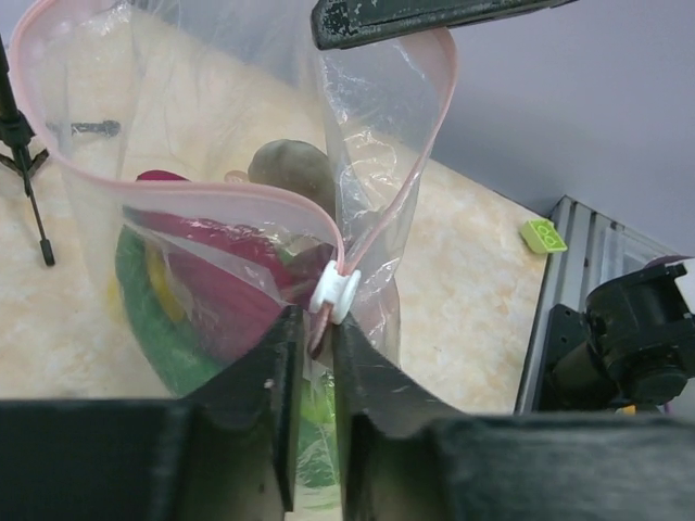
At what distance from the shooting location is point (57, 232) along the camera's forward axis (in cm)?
41.3

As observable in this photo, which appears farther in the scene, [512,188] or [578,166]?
[512,188]

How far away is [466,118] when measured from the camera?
0.676 metres

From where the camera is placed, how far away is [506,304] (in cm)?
52.4

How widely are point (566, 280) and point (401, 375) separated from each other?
54.2cm

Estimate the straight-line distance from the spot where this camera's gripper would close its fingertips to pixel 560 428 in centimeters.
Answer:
11.8

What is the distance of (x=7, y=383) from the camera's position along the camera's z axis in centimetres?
32.5

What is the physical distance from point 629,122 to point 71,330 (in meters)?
0.659

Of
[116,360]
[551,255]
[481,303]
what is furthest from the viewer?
[551,255]

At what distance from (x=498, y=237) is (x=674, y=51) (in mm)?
272

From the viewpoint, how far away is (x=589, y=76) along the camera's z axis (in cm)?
58.5

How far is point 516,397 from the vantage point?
1.485 feet

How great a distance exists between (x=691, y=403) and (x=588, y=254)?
7.81 inches

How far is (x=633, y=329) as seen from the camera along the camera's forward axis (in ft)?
1.192

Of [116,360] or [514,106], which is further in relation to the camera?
[514,106]

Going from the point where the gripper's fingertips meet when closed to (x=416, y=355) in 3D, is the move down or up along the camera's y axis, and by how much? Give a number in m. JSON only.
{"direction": "down", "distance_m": 0.070}

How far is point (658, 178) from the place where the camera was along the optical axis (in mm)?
626

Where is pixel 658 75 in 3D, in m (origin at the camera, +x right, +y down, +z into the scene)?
(0.355, -0.212, 0.558)

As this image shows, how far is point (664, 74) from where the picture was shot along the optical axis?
1.823 feet

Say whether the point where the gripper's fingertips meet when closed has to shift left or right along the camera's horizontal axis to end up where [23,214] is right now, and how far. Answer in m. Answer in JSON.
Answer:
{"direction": "left", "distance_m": 0.292}

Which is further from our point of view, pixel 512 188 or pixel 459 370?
pixel 512 188

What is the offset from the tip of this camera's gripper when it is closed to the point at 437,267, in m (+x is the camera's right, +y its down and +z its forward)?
(0.109, -0.011, 0.380)

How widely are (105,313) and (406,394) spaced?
1.208ft

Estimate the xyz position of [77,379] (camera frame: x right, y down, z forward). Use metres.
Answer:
(-0.206, 0.091, 0.342)

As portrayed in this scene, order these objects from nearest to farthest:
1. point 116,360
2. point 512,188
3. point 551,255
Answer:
point 116,360 < point 551,255 < point 512,188

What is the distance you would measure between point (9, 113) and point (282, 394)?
0.433 metres

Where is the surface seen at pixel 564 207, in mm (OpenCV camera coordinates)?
(299, -73, 671)
